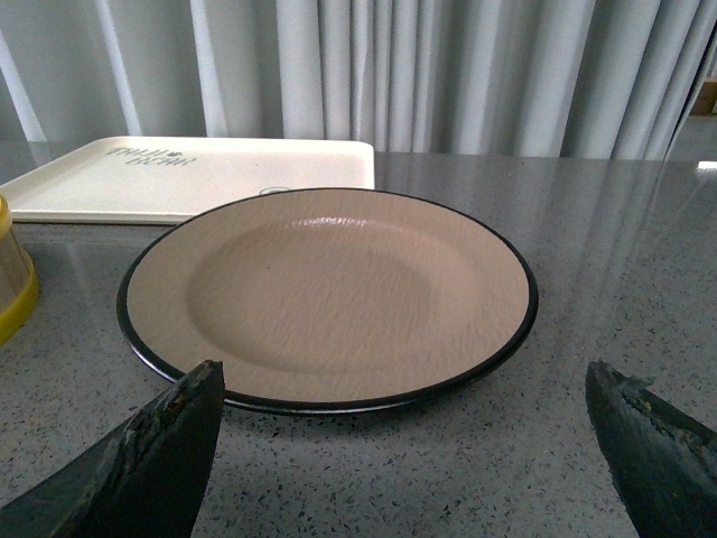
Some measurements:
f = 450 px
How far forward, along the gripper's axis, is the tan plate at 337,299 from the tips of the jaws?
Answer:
6.0 inches
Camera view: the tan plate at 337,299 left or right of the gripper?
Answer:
left
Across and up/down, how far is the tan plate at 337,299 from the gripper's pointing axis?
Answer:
left 0.8 inches; down 3.1 inches
